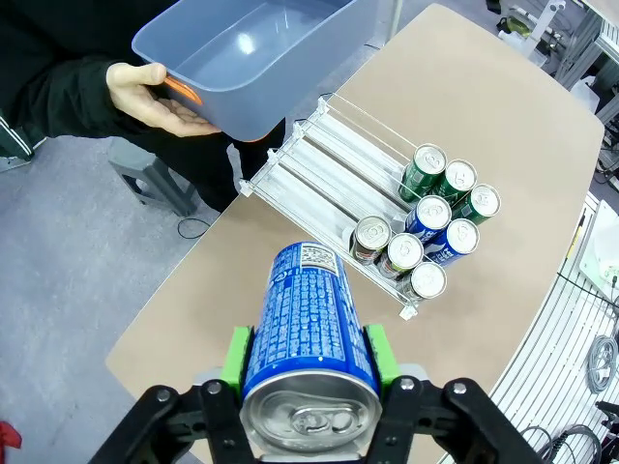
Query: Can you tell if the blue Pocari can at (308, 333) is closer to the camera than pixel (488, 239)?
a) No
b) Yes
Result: b) Yes
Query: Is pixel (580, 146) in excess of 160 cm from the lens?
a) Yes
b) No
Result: b) No
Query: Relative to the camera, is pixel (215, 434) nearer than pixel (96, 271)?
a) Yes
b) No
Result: a) Yes
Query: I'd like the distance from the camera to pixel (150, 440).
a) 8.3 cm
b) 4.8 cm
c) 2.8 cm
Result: a) 8.3 cm
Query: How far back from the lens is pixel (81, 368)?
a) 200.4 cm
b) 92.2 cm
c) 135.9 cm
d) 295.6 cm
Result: c) 135.9 cm
